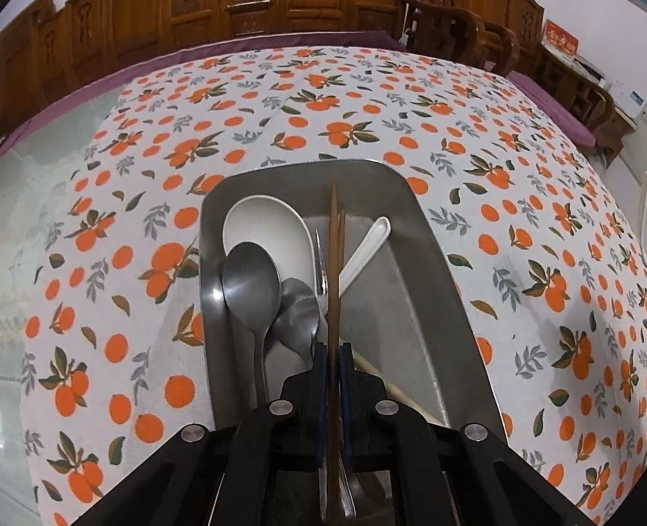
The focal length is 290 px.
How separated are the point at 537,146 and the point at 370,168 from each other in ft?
1.179

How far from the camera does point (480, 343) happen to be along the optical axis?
0.564 ft

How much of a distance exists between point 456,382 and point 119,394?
212 mm

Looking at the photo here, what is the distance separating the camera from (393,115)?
30.3 cm

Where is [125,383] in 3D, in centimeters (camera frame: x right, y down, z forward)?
(-13.2, 7.7, 14.3)

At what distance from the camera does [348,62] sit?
1.296ft

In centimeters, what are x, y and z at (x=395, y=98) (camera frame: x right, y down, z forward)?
(9.4, -22.2, 33.0)

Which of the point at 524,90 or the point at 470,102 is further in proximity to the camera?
the point at 524,90

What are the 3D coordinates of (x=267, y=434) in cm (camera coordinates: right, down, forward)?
(-1.6, 4.6, 6.6)

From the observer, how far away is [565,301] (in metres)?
0.193

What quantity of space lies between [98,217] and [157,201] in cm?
7.0

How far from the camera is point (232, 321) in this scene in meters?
0.164

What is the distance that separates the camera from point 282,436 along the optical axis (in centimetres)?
7.0

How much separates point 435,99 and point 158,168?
1.222ft

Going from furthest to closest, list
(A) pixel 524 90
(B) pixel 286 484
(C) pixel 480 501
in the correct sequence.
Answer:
(A) pixel 524 90 → (B) pixel 286 484 → (C) pixel 480 501

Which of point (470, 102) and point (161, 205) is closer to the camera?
point (161, 205)

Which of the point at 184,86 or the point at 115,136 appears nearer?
the point at 115,136

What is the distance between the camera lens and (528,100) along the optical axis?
44.7 cm

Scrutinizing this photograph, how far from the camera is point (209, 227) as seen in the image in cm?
14.9

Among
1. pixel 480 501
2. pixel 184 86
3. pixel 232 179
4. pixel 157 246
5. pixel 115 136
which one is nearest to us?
pixel 480 501

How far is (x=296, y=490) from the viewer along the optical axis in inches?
4.76

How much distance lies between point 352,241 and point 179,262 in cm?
12.7

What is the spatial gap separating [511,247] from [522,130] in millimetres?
285
